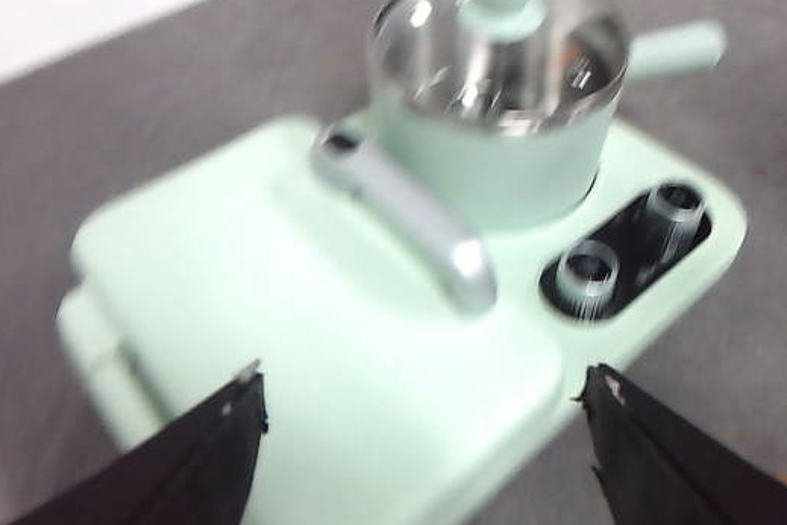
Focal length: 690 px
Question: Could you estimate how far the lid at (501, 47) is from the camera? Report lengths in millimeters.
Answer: 402 mm.

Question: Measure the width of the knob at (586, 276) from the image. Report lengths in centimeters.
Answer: 3.2 cm.

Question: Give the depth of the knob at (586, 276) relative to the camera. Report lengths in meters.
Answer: 0.386 m.

